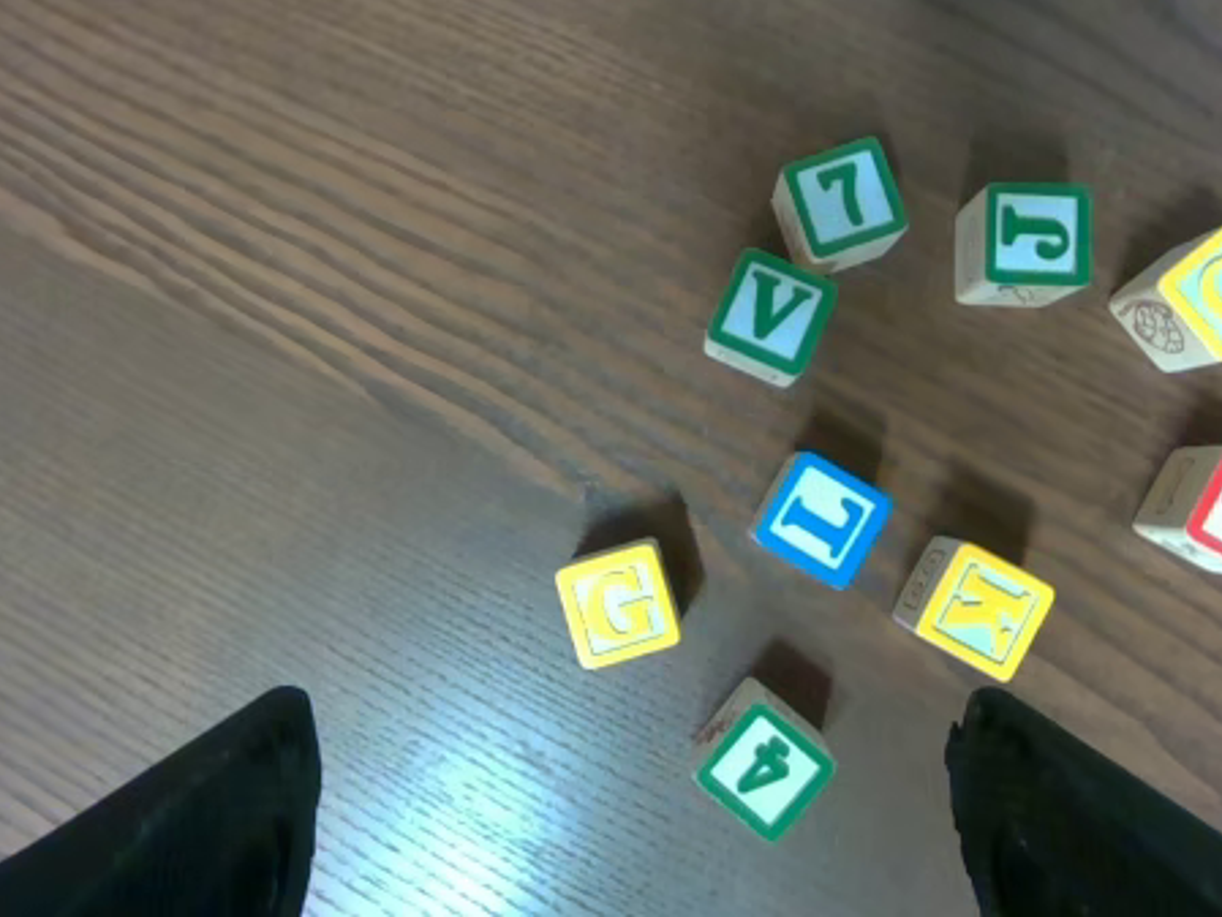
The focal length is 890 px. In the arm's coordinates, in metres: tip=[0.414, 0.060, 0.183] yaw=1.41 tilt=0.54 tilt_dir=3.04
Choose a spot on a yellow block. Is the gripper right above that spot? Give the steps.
Yellow block: at (616, 602)
Spot straight below the gripper: (642, 593)
Error right in the picture ≈ -0.008 m
Error up in the picture ≈ -0.002 m
Picture right, in the arm's axes = (cos(yaw), sin(yaw)) = (cos(1.41), sin(1.41)) = (0.160, 0.987)
Picture up, in the arm's axes = (-sin(yaw), cos(yaw)) = (-0.987, 0.160)
Move = error right × picture right + error up × picture up = -0.008 × (0.160, 0.987) + (-0.002) × (-0.987, 0.160) = (0.001, -0.008) m
Target = tip + move = (0.414, 0.060) + (0.001, -0.008) = (0.415, 0.052) m
Length of the move = √(0.001² + (-0.008)²) = 0.008 m
Lined up (within 0.02 m)? 0.008 < 0.02, so yes
